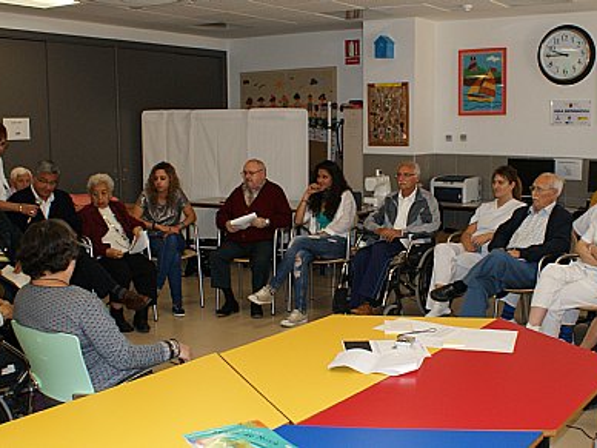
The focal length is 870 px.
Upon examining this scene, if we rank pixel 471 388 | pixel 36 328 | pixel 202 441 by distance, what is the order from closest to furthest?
pixel 202 441, pixel 471 388, pixel 36 328

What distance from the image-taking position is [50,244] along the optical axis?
340 centimetres

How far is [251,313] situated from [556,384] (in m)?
4.21

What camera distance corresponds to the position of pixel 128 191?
370 inches

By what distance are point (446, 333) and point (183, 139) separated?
599 cm

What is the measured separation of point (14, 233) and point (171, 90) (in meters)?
3.88

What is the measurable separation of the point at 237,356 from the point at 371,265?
3.36 m

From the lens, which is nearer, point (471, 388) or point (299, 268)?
point (471, 388)

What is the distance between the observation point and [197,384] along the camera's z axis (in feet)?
9.34

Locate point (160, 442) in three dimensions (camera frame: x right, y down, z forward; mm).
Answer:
(-368, 585, 2363)

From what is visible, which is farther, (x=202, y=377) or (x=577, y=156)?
(x=577, y=156)

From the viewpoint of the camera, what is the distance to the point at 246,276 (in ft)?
28.0

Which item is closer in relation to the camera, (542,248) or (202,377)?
(202,377)

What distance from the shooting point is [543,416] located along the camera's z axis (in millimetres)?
2568

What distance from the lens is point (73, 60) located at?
8660mm

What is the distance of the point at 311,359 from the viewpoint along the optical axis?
3.13m

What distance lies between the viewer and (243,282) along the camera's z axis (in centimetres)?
823

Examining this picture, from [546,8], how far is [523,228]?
2608mm

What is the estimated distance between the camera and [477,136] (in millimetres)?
8389

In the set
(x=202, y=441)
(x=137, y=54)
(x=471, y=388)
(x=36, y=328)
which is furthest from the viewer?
(x=137, y=54)

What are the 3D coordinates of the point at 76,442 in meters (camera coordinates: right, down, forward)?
(-0.59, 0.58, 2.36)

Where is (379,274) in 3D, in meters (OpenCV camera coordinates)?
(0.59, 0.37, 6.41)

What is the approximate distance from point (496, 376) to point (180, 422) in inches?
43.2
